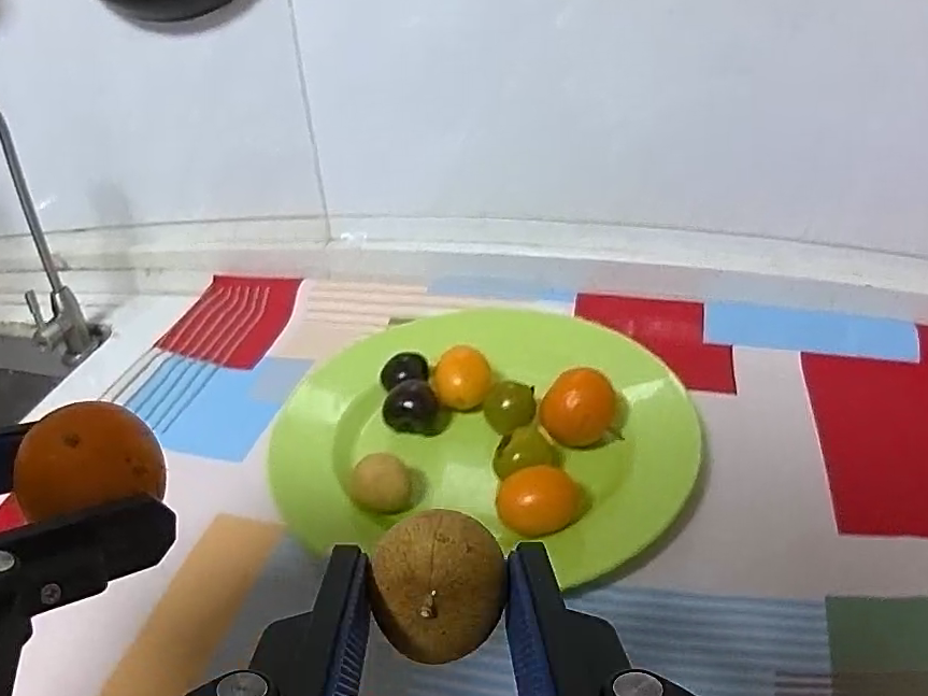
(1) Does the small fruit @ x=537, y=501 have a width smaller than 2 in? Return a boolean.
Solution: True
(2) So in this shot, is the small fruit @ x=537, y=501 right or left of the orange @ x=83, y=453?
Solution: Right.
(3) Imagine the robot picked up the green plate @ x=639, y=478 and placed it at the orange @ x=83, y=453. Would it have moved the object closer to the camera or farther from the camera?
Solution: Closer.
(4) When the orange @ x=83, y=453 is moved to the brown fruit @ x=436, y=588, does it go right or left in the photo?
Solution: Right.
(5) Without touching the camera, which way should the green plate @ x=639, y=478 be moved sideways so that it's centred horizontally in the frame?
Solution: Left.
